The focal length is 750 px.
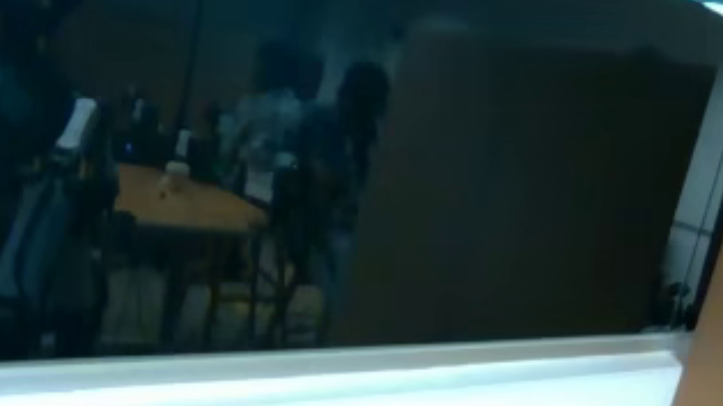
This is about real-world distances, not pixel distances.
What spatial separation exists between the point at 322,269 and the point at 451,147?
0.175m

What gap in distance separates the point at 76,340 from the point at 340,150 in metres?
0.261

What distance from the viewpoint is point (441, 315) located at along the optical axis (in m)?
0.788

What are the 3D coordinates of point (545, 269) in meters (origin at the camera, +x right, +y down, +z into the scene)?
(0.217, 0.078, 0.857)

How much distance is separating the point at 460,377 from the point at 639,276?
0.354 meters

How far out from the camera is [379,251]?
723 mm

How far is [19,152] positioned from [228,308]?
20.1cm

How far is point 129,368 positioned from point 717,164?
0.811 metres

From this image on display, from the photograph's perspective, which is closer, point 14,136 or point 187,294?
point 14,136

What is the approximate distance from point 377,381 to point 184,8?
0.359m

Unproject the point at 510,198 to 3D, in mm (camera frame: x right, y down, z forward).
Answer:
(163, -5, 799)

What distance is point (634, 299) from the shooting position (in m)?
0.970

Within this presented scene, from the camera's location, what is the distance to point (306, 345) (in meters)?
0.704

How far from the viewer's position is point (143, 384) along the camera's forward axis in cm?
58.0

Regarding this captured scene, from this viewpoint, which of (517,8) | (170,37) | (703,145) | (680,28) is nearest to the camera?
(170,37)

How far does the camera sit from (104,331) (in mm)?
601

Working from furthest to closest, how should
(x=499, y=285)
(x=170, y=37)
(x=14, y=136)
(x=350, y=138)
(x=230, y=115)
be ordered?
(x=499, y=285), (x=350, y=138), (x=230, y=115), (x=170, y=37), (x=14, y=136)

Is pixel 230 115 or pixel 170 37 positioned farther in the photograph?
pixel 230 115

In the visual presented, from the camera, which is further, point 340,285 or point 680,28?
point 680,28

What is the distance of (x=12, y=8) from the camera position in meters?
0.524

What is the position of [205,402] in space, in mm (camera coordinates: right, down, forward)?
(-121, 159, 605)

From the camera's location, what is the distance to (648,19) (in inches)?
33.51

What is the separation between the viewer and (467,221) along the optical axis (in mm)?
775
